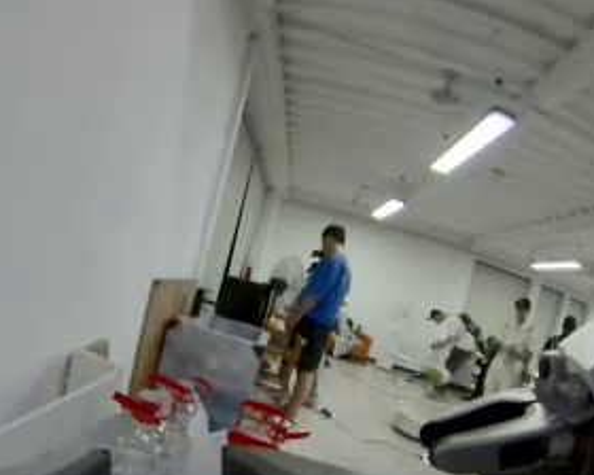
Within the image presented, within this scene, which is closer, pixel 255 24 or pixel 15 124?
pixel 15 124

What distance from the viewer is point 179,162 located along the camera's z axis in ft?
4.371

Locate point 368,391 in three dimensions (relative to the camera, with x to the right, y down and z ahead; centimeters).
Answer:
(105.8, 200.7, 420.8)

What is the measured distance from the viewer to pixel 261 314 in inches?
109.86

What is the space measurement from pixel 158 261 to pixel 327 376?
369.9 centimetres

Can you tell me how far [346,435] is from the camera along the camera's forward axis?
8.498ft

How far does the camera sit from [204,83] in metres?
1.458

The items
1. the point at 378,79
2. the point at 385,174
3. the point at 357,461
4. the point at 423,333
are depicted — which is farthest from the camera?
the point at 423,333

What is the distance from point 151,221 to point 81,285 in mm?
449

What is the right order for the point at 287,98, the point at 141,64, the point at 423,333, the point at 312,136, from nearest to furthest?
the point at 141,64, the point at 287,98, the point at 312,136, the point at 423,333

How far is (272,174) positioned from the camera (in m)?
5.163

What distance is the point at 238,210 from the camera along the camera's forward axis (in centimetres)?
371.9

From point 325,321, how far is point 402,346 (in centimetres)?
413.5

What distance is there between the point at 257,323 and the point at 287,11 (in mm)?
2416

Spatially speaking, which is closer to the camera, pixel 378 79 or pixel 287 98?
pixel 378 79

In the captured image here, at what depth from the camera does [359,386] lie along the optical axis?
168.23 inches

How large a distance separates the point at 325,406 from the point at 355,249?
3.662m

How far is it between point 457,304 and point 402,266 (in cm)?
137.5

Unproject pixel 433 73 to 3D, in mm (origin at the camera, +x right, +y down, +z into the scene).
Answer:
(1073, -1222, 2451)

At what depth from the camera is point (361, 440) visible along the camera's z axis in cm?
258.4

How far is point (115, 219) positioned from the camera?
894 millimetres

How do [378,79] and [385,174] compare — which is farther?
[385,174]

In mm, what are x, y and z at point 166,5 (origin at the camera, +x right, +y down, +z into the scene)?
(-370, -820, 952)
